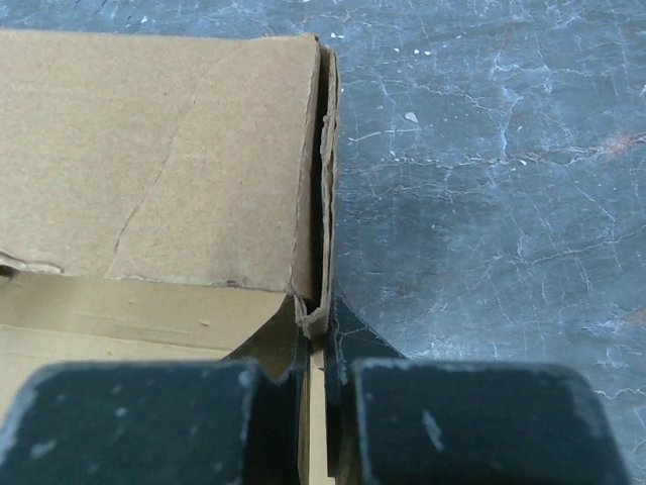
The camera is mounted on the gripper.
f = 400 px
Between the spot at (x=452, y=351) and the spot at (x=239, y=214), the greater distance from the camera belongs to the spot at (x=452, y=351).
Between the spot at (x=33, y=63) and the spot at (x=239, y=214), the distance is 7 centimeters.
The camera is separated from the spot at (x=33, y=63) by 10 centimeters.
In the real scene, the spot at (x=371, y=94) and the spot at (x=400, y=31) are separated by 5 centimeters, point to point.
In this image, the depth of the spot at (x=643, y=157) is roughly 23 centimeters.
